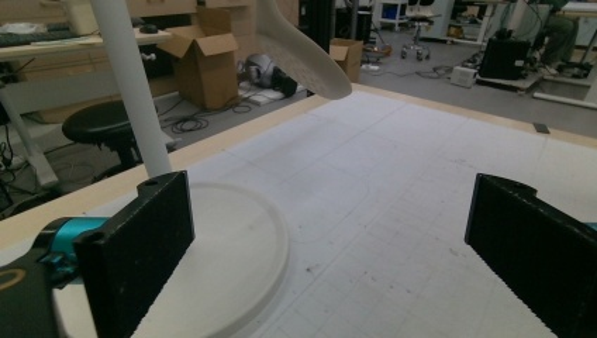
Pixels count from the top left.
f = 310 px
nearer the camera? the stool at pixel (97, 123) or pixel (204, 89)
stool at pixel (97, 123)
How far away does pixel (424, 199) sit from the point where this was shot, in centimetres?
37.6
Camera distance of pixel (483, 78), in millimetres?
3087
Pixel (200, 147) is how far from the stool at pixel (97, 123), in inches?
31.2
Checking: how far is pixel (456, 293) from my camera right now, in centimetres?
26.4
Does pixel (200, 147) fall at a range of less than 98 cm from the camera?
Yes
